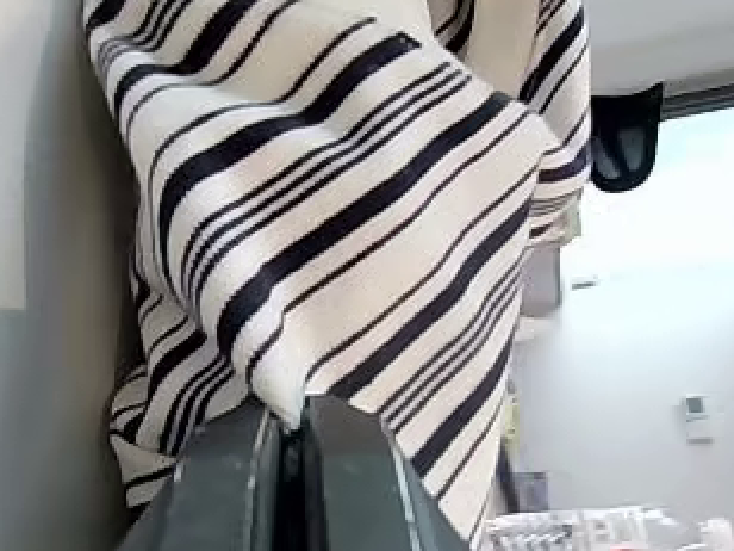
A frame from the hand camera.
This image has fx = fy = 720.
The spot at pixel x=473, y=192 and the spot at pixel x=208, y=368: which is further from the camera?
The spot at pixel x=473, y=192.
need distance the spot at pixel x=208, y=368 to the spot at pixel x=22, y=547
About 4.1 centimetres.
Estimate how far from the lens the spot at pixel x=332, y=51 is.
About 12.6 centimetres.
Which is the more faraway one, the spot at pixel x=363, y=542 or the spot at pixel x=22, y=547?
The spot at pixel x=22, y=547.
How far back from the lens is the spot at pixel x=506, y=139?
About 14.1 centimetres.
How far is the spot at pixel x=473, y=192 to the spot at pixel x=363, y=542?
About 8.2 centimetres.
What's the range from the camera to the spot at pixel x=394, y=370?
About 11.7 centimetres.
